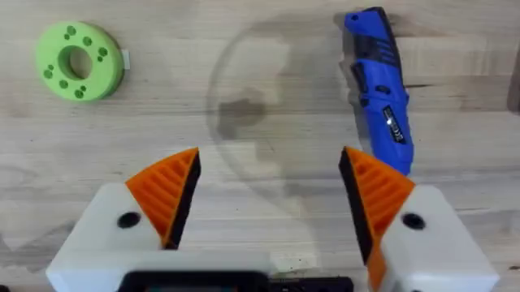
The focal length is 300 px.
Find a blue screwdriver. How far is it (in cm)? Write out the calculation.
Pixel: (378, 97)
Opposite edges: (360, 97), (403, 87)
Size in the image = √((403 - 360)² + (97 - 87)²) = 44 px
True size ≈ 4.8 cm
Distance from the camera = focal length · true size / size in the image = 300 · 4.8 / 44 = 32.7 cm
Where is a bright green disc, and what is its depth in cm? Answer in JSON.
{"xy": [78, 60], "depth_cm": 35.0}
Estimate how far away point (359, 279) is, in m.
0.44
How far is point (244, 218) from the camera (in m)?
0.41
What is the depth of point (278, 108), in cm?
37.2
